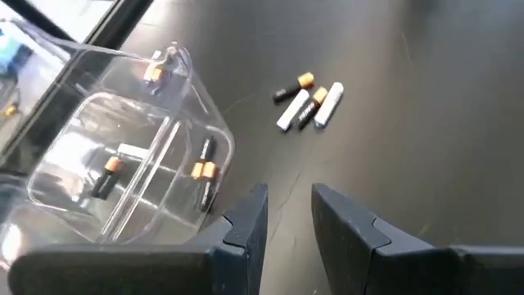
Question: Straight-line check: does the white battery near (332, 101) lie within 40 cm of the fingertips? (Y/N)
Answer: Y.

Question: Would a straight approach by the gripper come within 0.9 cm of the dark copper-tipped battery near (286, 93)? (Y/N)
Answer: N.

